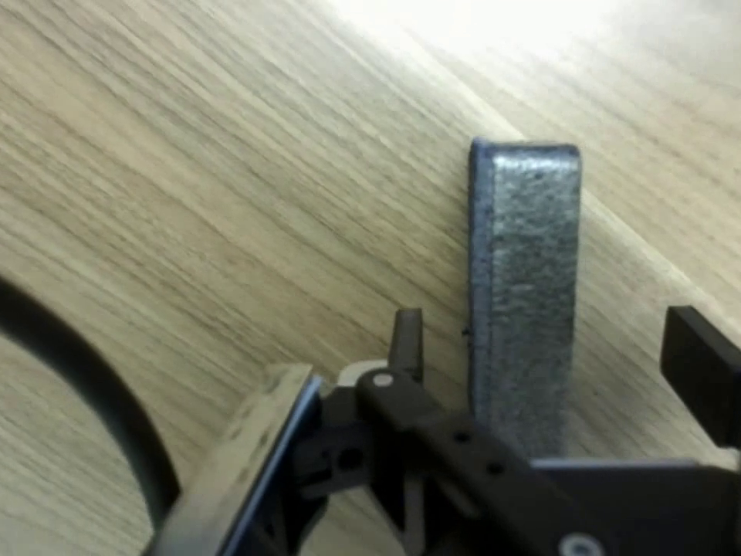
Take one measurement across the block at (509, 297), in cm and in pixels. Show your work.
Real span ≈ 3.2 cm
Opposite edges: (469, 296), (575, 300)
Apparent span = √((575 - 469)² + (300 - 296)²) = 106 px
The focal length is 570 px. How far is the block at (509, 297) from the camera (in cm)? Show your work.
Depth = focal length · real span / apparent span = 570 · 3.2 / 106 = 17.2 cm
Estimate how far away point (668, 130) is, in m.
0.19
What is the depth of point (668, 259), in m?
0.20
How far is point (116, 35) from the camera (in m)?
0.19
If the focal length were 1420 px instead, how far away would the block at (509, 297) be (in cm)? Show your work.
Depth = focal length · real span / apparent span = 1420 · 3.2 / 106 = 42.9 cm
